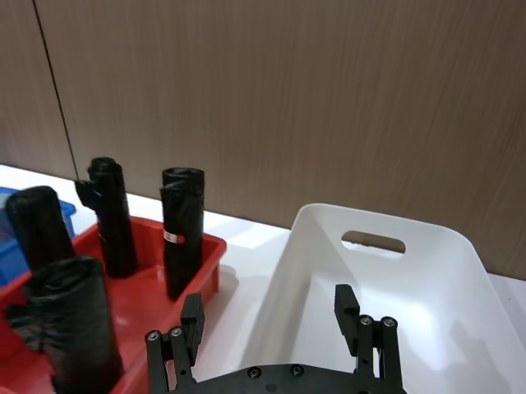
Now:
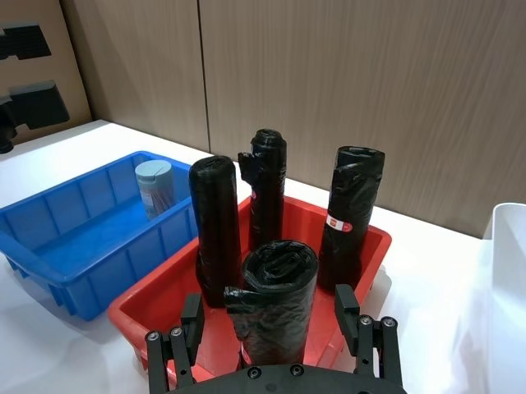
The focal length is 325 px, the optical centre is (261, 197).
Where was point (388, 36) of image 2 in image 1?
[217, 70]
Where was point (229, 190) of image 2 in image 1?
[51, 217]
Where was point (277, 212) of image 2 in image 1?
[125, 233]
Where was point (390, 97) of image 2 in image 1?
[229, 121]
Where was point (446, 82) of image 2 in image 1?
[268, 107]
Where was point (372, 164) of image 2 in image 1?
[192, 182]
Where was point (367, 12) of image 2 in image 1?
[197, 50]
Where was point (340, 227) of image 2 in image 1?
[174, 240]
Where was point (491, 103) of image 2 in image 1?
[302, 124]
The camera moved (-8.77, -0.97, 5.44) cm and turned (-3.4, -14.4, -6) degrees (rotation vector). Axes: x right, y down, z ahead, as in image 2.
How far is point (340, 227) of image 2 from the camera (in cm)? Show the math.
Same point in image 1: (174, 240)
Lens distortion: small
Corrected for the turn = (174, 240) rotated by (3.4, 14.4, 6) degrees = (255, 215)
Shift in x = 255 - 340 = -85 px
Pixels from centre = 255 - 261 = -6 px
Depth = (focal length × move right - pixels from centre × move ahead) / shift = (325 × (-8.77) - (-6) × 5.44) / (-85) = (-2850.25 - (-32.64)) / (-85) = -2817.61 / (-85) = 33.1 cm
